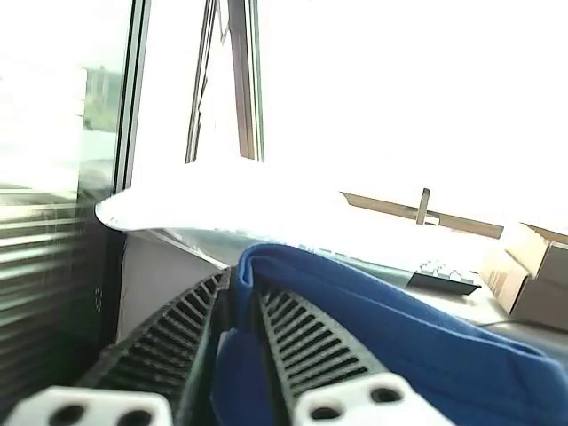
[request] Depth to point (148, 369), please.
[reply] I'd estimate 86 mm.
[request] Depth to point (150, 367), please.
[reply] I'd estimate 86 mm.
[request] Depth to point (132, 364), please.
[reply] I'd estimate 85 mm.
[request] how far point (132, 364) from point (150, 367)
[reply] About 4 mm.
